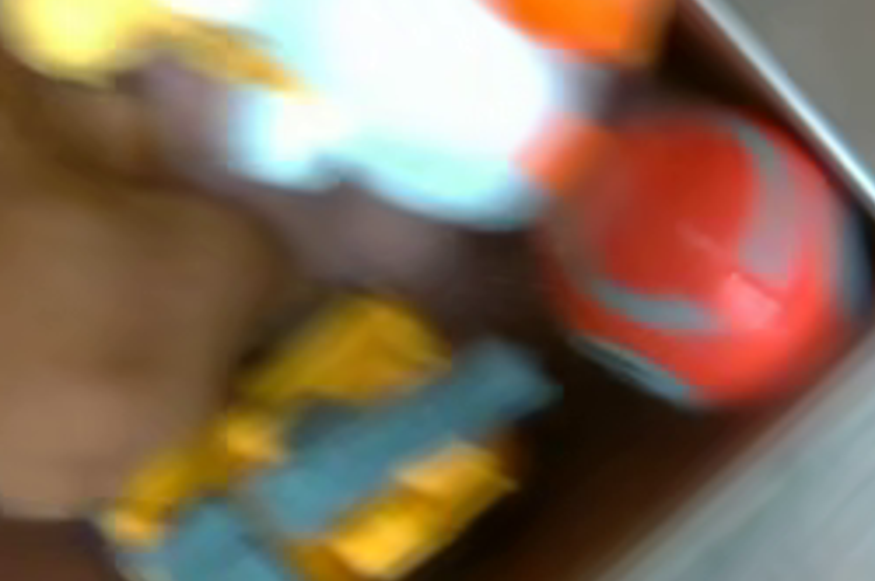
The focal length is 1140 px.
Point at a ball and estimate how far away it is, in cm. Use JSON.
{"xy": [705, 236], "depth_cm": 21.0}
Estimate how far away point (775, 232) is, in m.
0.208
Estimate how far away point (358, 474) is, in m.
0.233
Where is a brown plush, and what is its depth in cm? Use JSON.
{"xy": [19, 302], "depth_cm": 21.7}
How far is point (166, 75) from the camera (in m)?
0.250
